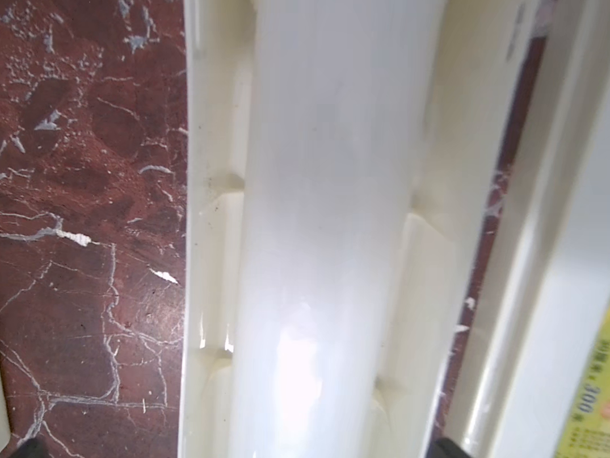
farther object (pixel (268, 175) | pixel (587, 263)): pixel (587, 263)
nearest to cam (pixel (557, 287)|pixel (262, 321)): pixel (262, 321)
camera-to-pixel (83, 217) distance: 0.19 meters
pixel (19, 45) depth from viewpoint: 0.17 meters
viewer distance to pixel (449, 446): 0.09 meters
real distance pixel (262, 321) to pixel (557, 287): 0.10 meters
